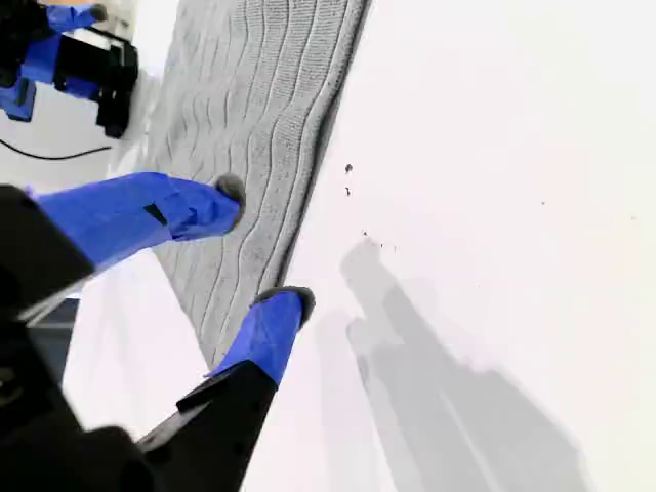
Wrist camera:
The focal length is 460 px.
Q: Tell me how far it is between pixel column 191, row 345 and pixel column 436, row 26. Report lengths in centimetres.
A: 26 cm.
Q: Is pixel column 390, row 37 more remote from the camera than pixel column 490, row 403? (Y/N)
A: Y.
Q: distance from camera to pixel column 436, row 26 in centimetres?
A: 16 cm.
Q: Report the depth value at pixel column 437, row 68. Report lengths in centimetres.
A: 16 cm.
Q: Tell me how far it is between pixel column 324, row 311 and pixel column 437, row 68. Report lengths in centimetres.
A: 10 cm.
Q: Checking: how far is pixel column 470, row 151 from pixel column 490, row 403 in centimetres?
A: 7 cm.
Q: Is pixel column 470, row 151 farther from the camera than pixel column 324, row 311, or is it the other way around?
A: Pixel column 324, row 311.
